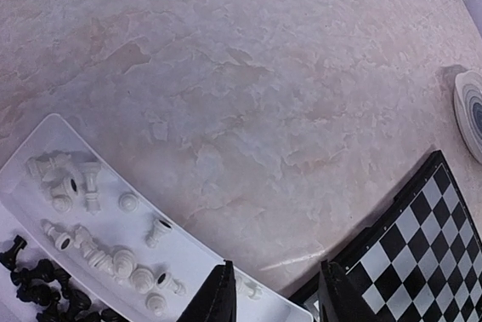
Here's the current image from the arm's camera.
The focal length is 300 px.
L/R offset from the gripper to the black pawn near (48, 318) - left by 174 mm
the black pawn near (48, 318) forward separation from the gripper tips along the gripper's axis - 10 mm
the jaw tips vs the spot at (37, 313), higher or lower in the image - higher
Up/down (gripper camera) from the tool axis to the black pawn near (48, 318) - down
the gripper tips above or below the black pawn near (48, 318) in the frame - above
